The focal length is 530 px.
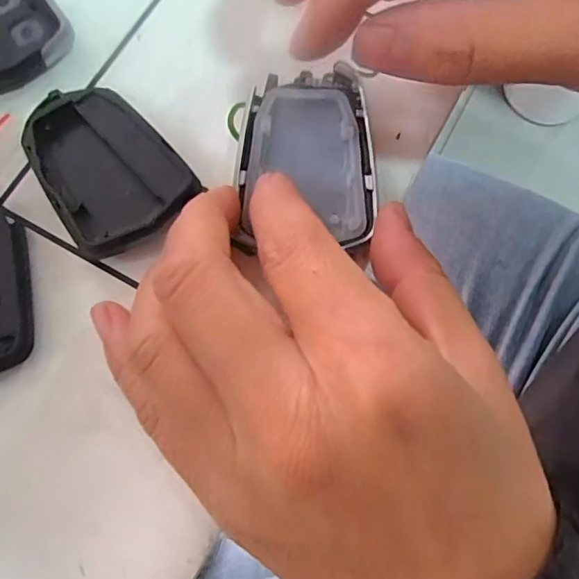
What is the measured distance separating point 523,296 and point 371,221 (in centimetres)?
26.5

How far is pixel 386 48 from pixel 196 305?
0.079 metres

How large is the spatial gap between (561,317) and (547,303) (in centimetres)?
1.3

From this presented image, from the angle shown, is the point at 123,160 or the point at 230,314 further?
the point at 123,160

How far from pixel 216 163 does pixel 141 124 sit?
1.00 inches

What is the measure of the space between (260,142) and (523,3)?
0.251 ft

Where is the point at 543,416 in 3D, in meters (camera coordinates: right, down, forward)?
(0.128, 0.064, 0.265)

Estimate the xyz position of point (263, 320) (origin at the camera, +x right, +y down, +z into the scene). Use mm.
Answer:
(-6, 7, 113)

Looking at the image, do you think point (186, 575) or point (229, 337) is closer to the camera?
point (229, 337)

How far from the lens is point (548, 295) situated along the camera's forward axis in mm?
369

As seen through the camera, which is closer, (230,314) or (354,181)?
(230,314)

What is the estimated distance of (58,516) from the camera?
0.448 ft

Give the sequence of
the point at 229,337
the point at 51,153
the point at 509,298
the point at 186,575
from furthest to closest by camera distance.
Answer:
the point at 509,298
the point at 51,153
the point at 186,575
the point at 229,337

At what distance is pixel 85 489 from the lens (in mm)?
138

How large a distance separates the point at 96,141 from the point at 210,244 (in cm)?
6.7

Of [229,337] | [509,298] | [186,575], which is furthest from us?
[509,298]

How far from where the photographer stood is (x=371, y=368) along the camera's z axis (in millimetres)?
97

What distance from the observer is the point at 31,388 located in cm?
14.4

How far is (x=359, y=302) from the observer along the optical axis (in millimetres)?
106

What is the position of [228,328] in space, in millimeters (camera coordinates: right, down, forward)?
(-12, 8, 107)

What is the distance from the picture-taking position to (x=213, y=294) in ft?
0.359

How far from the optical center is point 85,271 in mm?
153

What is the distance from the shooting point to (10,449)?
140 millimetres
